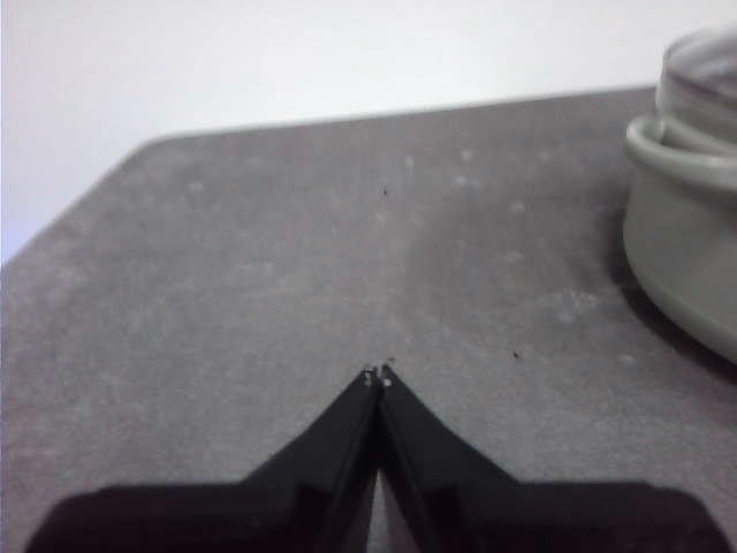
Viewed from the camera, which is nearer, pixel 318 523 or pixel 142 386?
pixel 318 523

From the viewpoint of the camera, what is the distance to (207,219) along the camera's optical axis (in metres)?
0.50

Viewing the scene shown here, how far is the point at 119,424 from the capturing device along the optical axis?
290mm

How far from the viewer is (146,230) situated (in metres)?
0.50

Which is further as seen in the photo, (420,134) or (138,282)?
(420,134)

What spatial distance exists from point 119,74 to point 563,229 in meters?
0.64

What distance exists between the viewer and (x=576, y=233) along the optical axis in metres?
0.41

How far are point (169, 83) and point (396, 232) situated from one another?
0.48m

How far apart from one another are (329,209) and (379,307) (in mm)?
170

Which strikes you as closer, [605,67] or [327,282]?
[327,282]

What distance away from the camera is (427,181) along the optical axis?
52.4 cm

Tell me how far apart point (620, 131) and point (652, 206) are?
34.5 cm

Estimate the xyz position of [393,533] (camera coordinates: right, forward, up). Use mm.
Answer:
(3, 108, -53)

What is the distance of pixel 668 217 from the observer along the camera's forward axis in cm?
26.7

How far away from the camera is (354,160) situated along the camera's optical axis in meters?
0.60

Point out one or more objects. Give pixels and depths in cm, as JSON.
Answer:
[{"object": "steamer", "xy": [685, 247], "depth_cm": 26.1}]

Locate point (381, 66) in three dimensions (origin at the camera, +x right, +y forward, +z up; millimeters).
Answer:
(6, 721, 291)

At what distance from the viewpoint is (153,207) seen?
1.776 ft
